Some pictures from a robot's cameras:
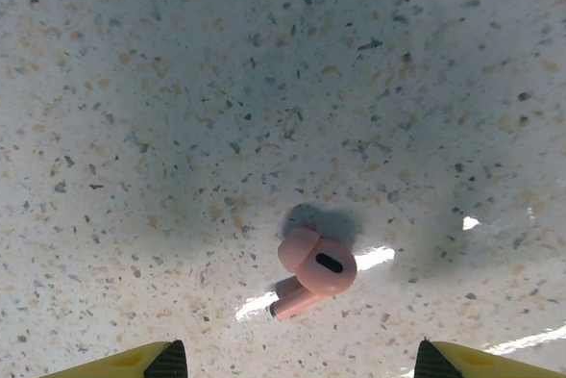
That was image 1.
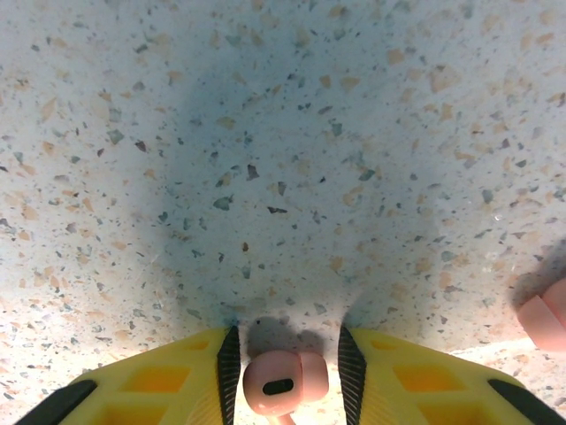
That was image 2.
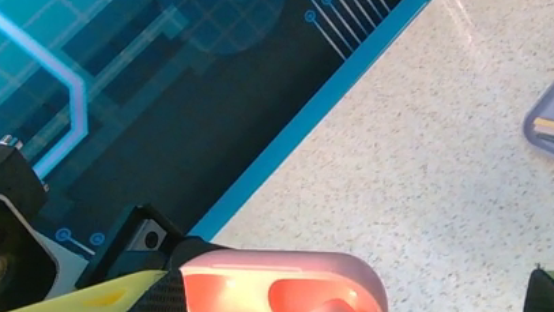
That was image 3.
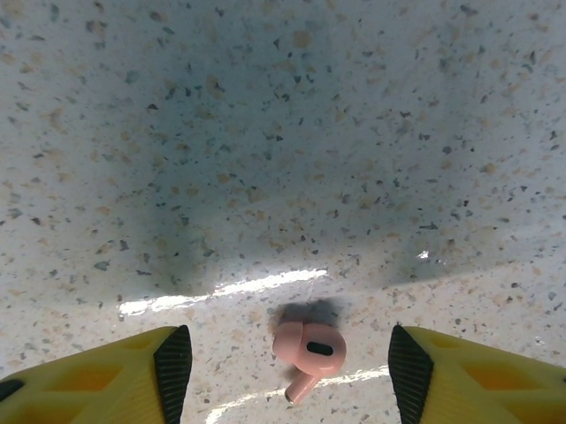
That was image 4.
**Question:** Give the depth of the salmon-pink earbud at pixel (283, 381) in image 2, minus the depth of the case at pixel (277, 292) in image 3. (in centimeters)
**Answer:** -4.9

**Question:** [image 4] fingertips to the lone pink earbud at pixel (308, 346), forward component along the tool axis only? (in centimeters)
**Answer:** 0.8

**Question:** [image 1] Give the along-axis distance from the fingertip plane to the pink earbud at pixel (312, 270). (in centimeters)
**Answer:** 1.9

